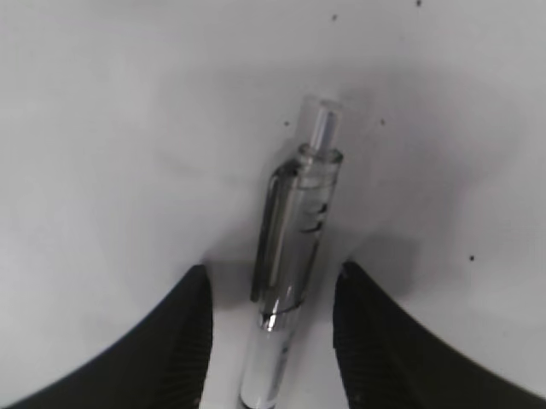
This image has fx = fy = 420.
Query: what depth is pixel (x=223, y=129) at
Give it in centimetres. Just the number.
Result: 10
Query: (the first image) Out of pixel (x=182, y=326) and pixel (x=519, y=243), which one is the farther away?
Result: pixel (x=519, y=243)
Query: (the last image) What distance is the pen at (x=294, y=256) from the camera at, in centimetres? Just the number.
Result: 10
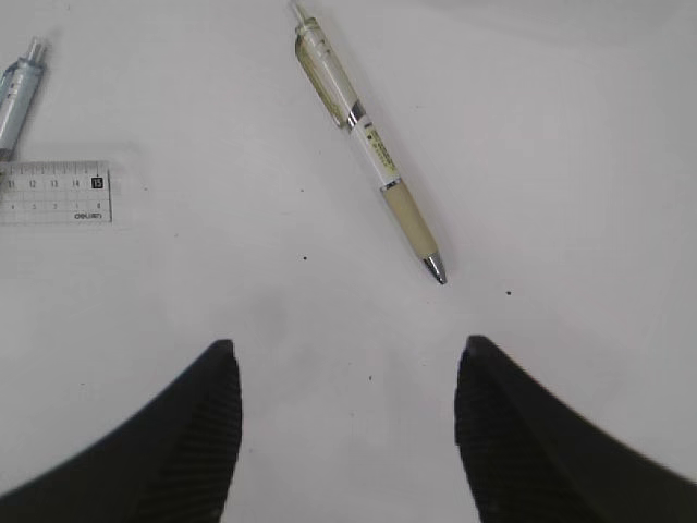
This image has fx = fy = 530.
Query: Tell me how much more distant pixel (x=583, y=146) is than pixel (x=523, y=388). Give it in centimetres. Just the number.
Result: 16
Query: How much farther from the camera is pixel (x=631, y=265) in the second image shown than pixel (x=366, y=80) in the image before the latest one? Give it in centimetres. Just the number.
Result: 17
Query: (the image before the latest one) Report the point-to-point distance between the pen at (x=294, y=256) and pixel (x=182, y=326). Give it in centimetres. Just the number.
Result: 3
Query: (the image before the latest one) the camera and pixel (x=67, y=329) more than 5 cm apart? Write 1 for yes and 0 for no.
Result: 1
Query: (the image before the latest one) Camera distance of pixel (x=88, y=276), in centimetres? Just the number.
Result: 12
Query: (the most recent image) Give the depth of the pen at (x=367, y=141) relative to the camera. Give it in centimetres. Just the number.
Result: 25
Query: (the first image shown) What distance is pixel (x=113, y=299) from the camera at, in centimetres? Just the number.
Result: 13
